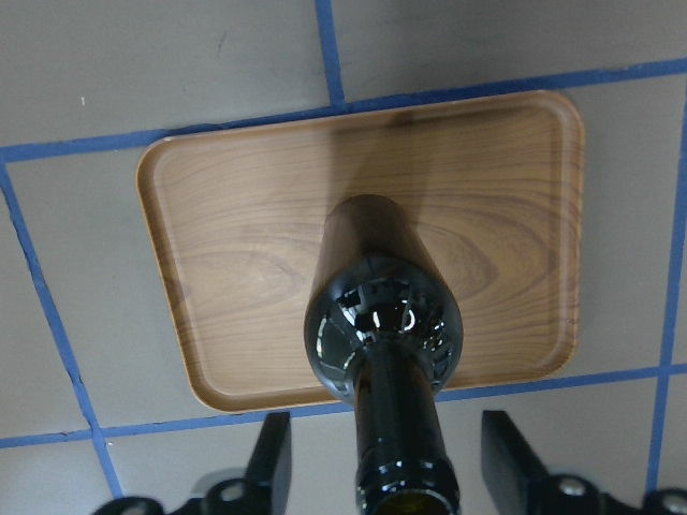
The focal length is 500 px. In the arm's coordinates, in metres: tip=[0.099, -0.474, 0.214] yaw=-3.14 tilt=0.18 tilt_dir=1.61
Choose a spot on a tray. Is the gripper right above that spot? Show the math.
Tray: at (483, 172)
Going straight down, the gripper lands at: (384, 437)
Error right in the picture ≈ 0.087 m
Error up in the picture ≈ 0.057 m
Picture right, in the arm's axes = (cos(yaw), sin(yaw)) = (cos(-3.14), sin(-3.14)) = (-1.000, -0.002)
Picture up, in the arm's axes = (-sin(yaw), cos(yaw)) = (0.002, -1.000)
Move = error right × picture right + error up × picture up = 0.087 × (-1.000, -0.002) + 0.057 × (0.002, -1.000) = (-0.087, -0.057) m
New position = tip + move = (0.099, -0.474) + (-0.087, -0.057) = (0.012, -0.531) m
Distance to move = √((-0.087)² + (-0.057)²) = 0.104 m
Lined up (within 0.02 m)? 0.104 ≥ 0.02, so no
